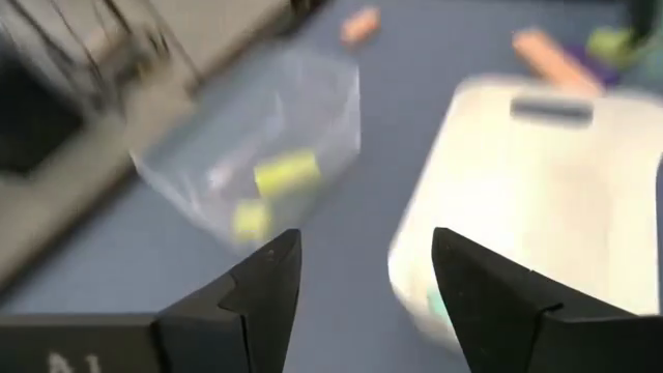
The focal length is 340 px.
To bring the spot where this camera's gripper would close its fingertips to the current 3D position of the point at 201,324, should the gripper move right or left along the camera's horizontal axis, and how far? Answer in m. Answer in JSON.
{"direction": "left", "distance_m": 0.028}

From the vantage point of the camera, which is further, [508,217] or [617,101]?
[508,217]

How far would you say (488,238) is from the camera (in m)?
0.27

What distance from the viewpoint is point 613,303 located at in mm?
224

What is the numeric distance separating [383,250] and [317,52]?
1.102ft

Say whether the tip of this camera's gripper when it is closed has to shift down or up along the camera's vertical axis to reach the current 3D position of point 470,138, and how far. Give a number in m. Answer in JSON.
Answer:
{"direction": "up", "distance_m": 0.065}

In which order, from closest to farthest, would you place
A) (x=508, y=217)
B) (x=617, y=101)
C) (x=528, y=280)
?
1. (x=528, y=280)
2. (x=617, y=101)
3. (x=508, y=217)

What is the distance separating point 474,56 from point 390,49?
0.11 m

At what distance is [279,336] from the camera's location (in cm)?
8.3

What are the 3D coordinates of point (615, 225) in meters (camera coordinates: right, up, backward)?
(0.207, -0.026, -0.244)

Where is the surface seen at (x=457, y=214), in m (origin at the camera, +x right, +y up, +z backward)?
(0.106, -0.022, -0.288)

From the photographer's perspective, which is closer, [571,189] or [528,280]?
[528,280]

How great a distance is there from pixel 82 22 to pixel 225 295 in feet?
11.22

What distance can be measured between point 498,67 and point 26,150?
239.1cm

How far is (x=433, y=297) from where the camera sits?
0.709 ft

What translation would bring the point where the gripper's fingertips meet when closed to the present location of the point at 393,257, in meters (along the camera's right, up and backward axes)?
(0.024, -0.021, -0.088)

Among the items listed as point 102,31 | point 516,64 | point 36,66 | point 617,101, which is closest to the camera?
point 617,101

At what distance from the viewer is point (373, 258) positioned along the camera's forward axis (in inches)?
11.15

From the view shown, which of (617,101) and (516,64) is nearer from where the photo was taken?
(617,101)

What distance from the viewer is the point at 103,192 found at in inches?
14.87

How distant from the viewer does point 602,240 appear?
9.89 inches

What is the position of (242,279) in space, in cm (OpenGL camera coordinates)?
(-1.9, -1.9, -7.1)

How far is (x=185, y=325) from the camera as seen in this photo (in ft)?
0.14

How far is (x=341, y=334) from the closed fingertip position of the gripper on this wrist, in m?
0.17

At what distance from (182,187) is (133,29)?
288.4 centimetres

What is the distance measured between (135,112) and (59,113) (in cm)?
39.3

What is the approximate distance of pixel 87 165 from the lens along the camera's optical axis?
1.83m
